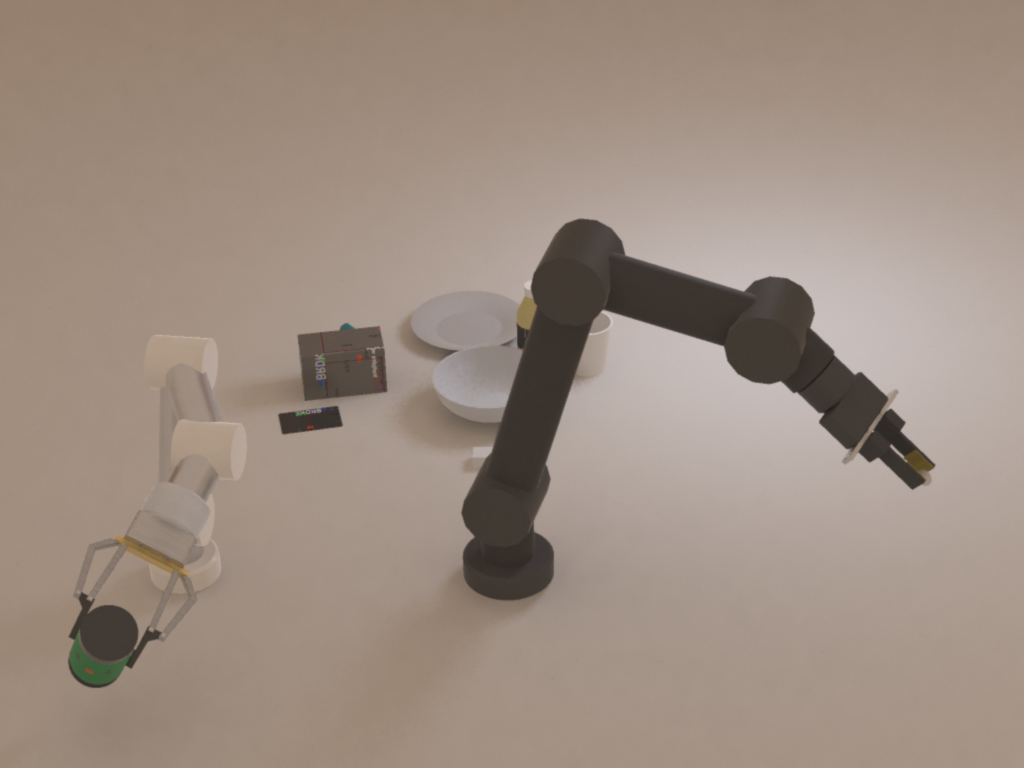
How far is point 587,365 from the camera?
120.02 inches

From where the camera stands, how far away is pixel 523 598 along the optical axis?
8.635 ft

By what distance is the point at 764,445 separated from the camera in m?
2.904

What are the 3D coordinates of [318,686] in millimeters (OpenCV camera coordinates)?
(-229, 359, 2504)

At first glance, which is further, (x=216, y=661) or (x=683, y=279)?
(x=216, y=661)

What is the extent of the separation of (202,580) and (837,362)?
0.844 m

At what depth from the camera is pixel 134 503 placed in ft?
9.271

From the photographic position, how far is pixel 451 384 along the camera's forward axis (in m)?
3.018

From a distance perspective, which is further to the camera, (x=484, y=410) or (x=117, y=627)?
(x=484, y=410)

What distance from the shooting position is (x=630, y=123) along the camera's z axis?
12.347ft

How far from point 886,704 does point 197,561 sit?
86.8 cm

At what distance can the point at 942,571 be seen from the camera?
2.660 metres

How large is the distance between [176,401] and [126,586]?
27.8 centimetres

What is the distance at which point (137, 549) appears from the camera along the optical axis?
7.995ft

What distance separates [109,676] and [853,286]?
55.48 inches

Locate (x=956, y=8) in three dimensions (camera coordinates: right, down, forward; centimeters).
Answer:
(87.6, -74.0, 416.2)
